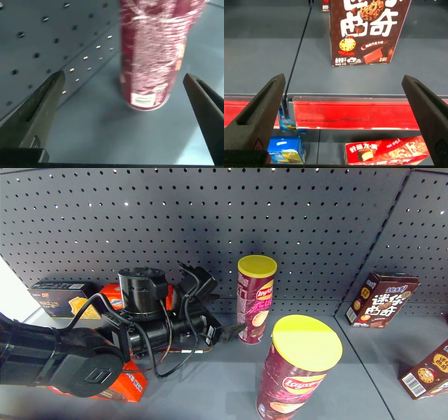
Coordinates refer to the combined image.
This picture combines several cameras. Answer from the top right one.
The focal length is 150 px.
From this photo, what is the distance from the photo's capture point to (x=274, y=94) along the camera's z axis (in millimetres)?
96

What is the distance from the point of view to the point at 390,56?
9.03 inches

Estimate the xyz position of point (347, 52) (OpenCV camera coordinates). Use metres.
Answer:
(0.017, -0.044, 0.217)

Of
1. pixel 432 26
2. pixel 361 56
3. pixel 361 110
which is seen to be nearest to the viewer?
pixel 361 110

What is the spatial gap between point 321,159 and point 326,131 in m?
0.102

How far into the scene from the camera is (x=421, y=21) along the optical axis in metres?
0.319

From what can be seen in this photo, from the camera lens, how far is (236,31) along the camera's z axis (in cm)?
30.5

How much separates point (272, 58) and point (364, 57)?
149 millimetres

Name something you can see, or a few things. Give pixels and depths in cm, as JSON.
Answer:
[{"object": "red shelf rail", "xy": [348, 114], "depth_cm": 20.1}, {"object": "brown cookie box", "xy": [369, 30], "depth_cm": 19.5}]

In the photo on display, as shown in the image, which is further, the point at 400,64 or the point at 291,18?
the point at 291,18

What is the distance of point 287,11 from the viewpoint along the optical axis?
363 millimetres

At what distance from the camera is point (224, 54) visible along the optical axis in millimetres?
259

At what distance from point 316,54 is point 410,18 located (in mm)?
228

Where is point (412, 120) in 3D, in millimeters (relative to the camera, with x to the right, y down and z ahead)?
(102, 49, 203)

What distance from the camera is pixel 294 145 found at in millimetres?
443

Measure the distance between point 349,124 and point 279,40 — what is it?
0.650 ft

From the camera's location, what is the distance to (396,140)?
46.6 cm

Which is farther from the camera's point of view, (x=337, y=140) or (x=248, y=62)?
(x=337, y=140)
